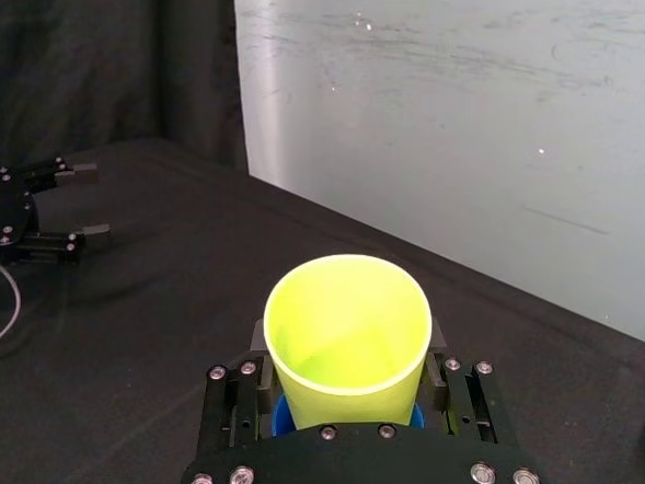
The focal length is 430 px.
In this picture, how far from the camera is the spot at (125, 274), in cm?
The distance between the lens and the spot at (125, 274) is 43.5 centimeters.

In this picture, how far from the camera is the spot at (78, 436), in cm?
The distance between the lens and the spot at (78, 436) is 27.9 centimeters.

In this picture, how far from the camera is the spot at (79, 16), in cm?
The distance between the lens and the spot at (79, 16) is 66.5 centimeters.

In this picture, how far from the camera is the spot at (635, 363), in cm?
The distance between the lens and the spot at (635, 363) is 32.4 centimeters.

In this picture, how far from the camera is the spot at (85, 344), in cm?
The distance between the lens and the spot at (85, 344) is 35.1 centimeters.

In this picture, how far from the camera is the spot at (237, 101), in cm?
The distance between the lens and the spot at (237, 101) is 87.7 centimeters.

